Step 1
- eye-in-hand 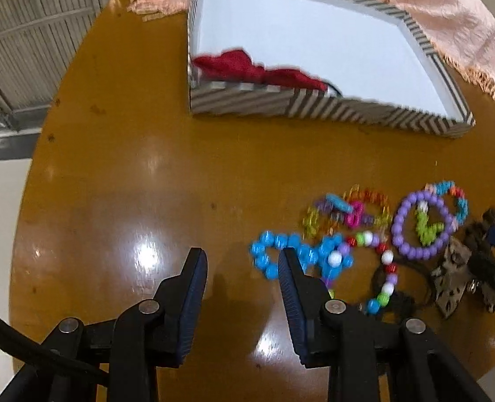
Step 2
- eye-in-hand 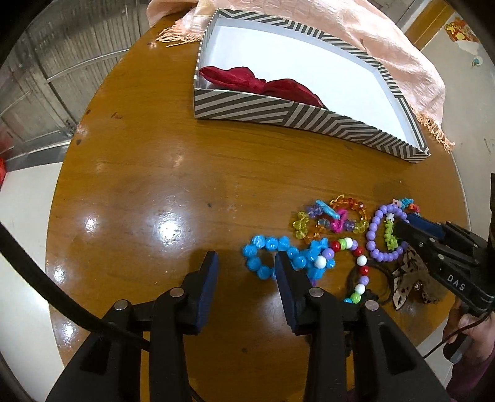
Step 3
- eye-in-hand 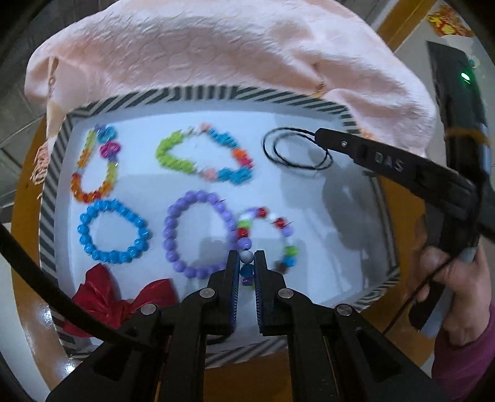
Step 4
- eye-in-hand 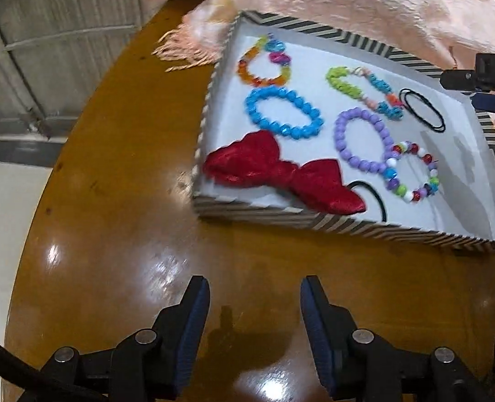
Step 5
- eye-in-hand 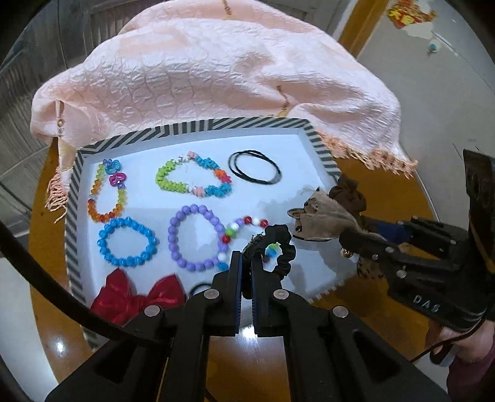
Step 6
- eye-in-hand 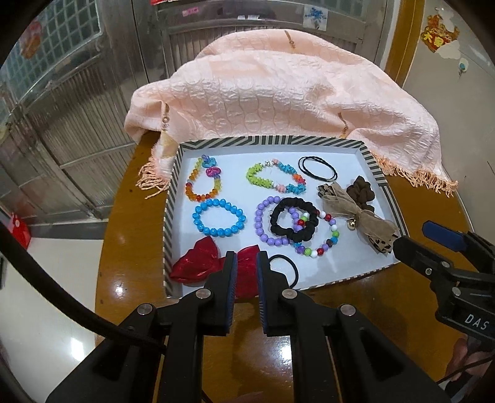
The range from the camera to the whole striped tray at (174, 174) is 9.6 in.
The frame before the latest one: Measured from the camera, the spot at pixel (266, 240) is 4.9 in away.
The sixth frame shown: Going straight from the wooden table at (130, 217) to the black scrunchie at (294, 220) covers 9.6 in.
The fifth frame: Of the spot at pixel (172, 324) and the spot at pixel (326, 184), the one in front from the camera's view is the spot at pixel (172, 324).
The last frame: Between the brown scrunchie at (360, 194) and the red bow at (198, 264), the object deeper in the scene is the brown scrunchie.
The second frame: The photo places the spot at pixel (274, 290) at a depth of 5.1 in.
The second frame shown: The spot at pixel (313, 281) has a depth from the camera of 5.2 in.
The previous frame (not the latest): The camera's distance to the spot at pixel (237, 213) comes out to 8.4 in.
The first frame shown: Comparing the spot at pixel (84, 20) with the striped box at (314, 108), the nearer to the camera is the striped box at (314, 108).
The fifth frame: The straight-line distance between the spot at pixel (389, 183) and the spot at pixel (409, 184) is 4.4 in.
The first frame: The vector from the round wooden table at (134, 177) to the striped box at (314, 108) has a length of 6.0 in.
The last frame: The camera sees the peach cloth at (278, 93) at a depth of 10.5 in.
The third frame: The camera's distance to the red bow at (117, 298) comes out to 4.4 in.
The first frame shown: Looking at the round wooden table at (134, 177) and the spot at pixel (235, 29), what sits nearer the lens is the round wooden table at (134, 177).
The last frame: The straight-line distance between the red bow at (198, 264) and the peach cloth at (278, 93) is 10.9 in.
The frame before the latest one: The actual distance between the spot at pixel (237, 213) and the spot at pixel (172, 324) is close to 6.3 in.
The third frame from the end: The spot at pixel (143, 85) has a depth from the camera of 9.8 in.
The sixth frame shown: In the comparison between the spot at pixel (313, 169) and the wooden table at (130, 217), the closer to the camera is the wooden table at (130, 217).
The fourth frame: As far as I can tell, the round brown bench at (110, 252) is 7.1 in from the camera.
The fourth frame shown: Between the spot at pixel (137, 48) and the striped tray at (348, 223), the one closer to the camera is the striped tray at (348, 223).
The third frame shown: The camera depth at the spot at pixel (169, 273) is 5.2 in.
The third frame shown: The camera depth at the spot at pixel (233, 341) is 5.1 in.
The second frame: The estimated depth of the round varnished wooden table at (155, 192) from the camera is 5.2 in.
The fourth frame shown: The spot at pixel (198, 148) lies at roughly 6.8 in from the camera.
